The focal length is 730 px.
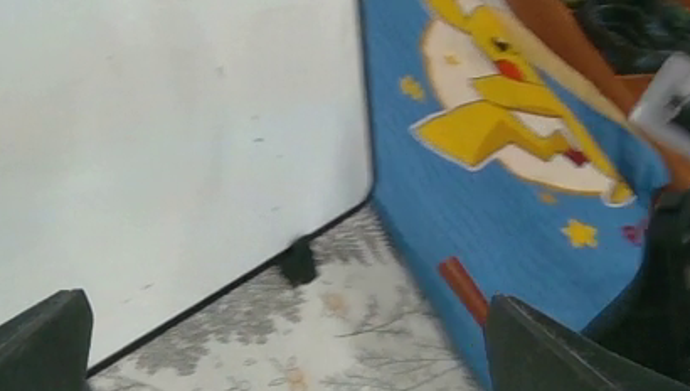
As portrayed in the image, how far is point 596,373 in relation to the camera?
10.1 cm

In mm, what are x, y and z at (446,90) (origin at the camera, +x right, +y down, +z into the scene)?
(85, -89, 624)

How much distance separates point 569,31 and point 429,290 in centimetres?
31.9

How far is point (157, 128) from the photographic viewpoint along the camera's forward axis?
354mm

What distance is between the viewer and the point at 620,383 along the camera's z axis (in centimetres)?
9.7

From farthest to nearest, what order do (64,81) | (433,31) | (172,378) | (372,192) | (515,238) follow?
1. (433,31)
2. (515,238)
3. (372,192)
4. (172,378)
5. (64,81)

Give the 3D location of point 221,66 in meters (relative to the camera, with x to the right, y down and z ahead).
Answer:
(-0.064, -0.066, 0.371)

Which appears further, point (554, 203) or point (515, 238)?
point (554, 203)

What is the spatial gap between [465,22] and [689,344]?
1.413ft

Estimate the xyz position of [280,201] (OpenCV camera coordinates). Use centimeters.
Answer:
(-3.9, 0.4, 42.8)

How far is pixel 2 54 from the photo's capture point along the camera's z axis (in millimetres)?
291

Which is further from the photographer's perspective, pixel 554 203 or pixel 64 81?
pixel 554 203

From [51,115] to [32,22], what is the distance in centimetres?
4.0

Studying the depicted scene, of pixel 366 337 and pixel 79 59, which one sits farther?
pixel 366 337

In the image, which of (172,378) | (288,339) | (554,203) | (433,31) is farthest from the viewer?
(433,31)

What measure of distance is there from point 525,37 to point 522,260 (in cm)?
25.1

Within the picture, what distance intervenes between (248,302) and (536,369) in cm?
34.3

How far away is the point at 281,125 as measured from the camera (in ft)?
1.354

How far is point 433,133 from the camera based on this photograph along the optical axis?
0.583m

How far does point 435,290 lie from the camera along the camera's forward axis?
49.1 cm

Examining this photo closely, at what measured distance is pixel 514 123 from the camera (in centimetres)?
62.4

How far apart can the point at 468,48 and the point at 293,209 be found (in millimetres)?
297

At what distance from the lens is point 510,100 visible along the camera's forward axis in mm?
637
